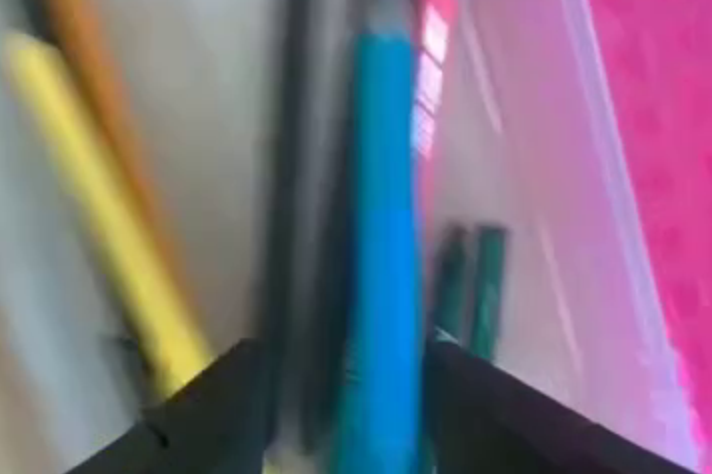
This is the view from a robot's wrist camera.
Is the closest approach of the TCP's axis to the yellow pencil at x=177, y=351 within 2.6 cm? Return a boolean.

false

how far till the fingertips are even with the yellow pencil at x=177, y=351
Round it.

approximately 4 cm

